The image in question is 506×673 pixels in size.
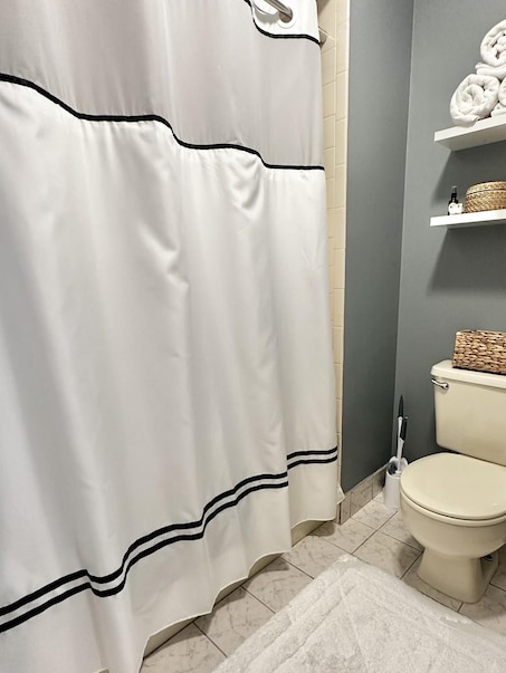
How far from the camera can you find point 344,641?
3.47 ft

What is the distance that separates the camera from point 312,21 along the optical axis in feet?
4.12

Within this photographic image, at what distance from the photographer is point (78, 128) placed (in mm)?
849

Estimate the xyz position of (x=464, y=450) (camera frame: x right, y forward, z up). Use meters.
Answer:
(0.83, 1.42, -0.45)

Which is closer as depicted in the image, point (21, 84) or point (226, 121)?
point (21, 84)

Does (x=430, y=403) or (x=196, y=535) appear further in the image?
(x=430, y=403)

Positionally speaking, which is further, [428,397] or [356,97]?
[428,397]

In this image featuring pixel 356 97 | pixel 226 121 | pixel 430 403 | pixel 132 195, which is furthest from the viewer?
pixel 430 403

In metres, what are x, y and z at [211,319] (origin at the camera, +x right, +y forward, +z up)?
(-0.11, 1.08, 0.04)

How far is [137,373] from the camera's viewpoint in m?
0.94

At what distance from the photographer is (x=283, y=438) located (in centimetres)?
124

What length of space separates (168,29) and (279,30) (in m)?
0.42

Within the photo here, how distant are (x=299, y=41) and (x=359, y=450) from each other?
5.02 ft

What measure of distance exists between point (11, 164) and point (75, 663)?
110 centimetres

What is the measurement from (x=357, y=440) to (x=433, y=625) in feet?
2.38

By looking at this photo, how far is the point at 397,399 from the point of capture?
184 centimetres

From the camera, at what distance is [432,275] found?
1666mm

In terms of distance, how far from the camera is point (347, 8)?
53.5 inches

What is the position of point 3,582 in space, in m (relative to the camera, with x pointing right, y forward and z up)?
(-0.51, 0.78, -0.51)

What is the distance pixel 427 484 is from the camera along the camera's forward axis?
1182 millimetres

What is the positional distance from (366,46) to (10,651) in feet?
6.77

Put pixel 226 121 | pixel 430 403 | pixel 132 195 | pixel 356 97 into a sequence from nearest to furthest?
1. pixel 132 195
2. pixel 226 121
3. pixel 356 97
4. pixel 430 403

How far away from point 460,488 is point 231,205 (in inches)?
44.4
